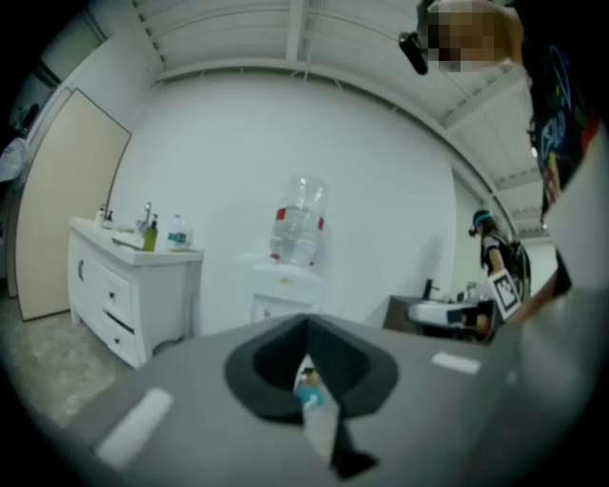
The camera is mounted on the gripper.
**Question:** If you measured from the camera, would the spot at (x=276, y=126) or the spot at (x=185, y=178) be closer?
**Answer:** The spot at (x=185, y=178) sits closer.

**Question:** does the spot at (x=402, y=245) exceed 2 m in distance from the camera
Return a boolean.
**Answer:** false

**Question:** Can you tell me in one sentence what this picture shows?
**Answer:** A fisheye view of a white-walled room with a water cooler, a white cabinet with bottles on top, and a person wearing a headband and a backpack near a sink on the right.

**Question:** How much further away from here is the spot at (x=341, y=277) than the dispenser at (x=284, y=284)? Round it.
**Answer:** The gap is 0.37 m.

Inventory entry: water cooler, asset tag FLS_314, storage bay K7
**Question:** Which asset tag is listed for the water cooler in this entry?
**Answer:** The water cooler's asset tag is FLS_314.

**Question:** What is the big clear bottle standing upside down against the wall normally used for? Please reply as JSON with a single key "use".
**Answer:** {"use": "supplying drinking water to a water cooler"}

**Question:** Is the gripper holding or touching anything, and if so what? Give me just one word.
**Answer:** Nothing

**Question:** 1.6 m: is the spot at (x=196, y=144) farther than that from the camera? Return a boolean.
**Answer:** false

